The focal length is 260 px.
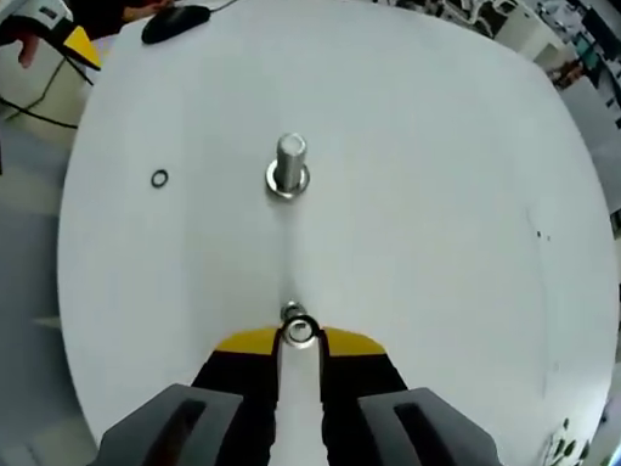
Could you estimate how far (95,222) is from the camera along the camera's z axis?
18.5 centimetres

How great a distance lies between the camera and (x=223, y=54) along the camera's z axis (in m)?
0.251

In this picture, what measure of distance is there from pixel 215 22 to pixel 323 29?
0.163m

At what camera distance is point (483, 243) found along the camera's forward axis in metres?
0.238

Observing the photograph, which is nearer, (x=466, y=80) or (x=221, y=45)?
(x=221, y=45)

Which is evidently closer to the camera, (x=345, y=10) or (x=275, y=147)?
(x=275, y=147)

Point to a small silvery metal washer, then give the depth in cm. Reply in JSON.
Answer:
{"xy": [299, 332], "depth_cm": 12.9}

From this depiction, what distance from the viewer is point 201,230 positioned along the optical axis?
200 mm

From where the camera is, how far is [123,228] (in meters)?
0.189

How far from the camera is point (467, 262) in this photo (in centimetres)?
23.0

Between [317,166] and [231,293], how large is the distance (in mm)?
134

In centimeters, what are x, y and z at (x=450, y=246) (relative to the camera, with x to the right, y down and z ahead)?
(14.0, 1.5, 23.0)

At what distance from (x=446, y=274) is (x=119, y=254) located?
30.3 cm

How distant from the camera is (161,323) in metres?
0.177

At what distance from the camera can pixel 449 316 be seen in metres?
0.213

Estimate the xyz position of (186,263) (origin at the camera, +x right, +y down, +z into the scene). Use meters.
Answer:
(-0.100, 0.026, 0.192)

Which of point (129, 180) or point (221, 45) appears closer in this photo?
point (129, 180)

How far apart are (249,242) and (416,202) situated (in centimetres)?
16.0
